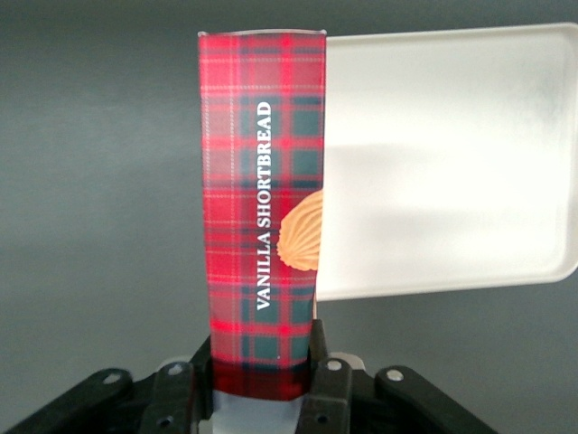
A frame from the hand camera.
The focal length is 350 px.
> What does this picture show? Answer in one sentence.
A black gripper holds a red plaid box of vanilla shortbread above a grey surface, with a white tray to the right.
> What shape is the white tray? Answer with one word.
Rectangular
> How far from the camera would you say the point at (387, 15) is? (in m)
0.347 m
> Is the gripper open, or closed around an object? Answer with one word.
Closed
